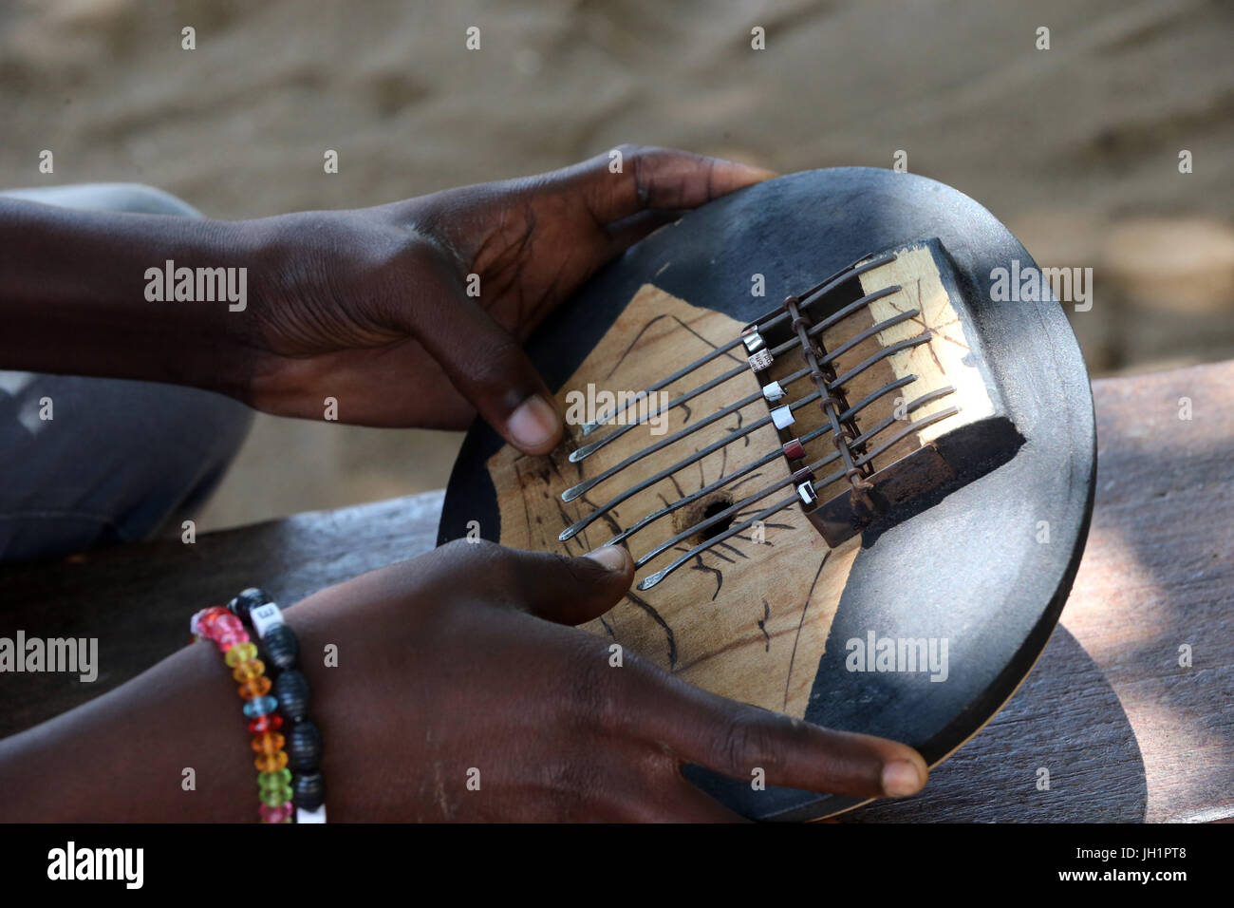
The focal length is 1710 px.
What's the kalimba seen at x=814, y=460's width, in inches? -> 7.3
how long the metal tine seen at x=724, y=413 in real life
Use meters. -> 0.127
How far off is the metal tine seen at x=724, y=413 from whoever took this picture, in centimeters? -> 52.8
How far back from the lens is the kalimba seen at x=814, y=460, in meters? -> 0.505
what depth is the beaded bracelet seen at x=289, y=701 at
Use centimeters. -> 42.8
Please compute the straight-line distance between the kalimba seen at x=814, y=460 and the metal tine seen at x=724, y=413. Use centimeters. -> 3.7
